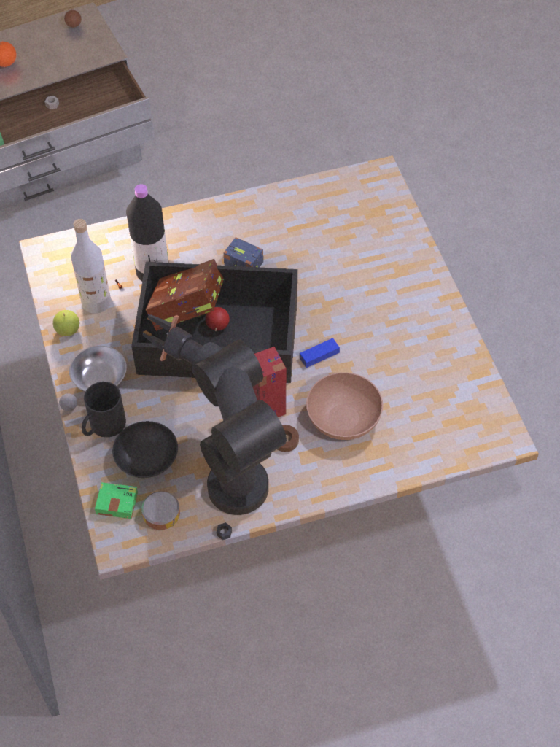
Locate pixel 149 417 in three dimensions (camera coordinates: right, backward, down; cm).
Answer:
(-31.2, -293.6, 10.6)

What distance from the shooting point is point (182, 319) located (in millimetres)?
2898

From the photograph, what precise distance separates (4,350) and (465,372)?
164.1 cm

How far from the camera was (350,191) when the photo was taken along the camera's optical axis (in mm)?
3342

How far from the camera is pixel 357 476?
2842mm

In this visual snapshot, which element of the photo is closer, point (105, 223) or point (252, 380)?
point (252, 380)

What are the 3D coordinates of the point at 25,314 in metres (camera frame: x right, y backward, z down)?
(-0.838, -4.025, -0.195)

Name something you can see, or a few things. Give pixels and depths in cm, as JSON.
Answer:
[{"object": "bowl", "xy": [145, 449], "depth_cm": 288.1}, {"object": "nut", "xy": [225, 535], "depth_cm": 274.0}]

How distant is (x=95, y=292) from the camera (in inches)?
119.88

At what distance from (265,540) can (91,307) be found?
911 millimetres

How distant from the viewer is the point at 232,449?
2473 mm

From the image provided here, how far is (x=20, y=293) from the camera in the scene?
4.073 m

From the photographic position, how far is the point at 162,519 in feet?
9.001

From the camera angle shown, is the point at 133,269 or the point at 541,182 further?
the point at 541,182

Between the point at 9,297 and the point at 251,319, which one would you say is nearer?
the point at 251,319

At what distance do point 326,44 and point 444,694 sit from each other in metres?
2.605

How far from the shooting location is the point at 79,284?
3.028m

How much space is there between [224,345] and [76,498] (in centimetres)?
87.1
